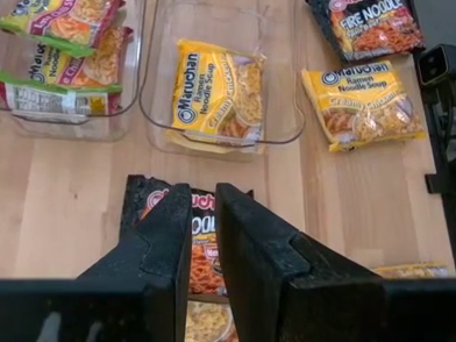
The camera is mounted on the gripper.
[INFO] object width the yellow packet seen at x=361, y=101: 12.1 centimetres
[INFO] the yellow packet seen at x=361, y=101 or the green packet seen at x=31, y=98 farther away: the yellow packet
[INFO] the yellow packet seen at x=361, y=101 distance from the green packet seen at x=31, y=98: 38.7 centimetres
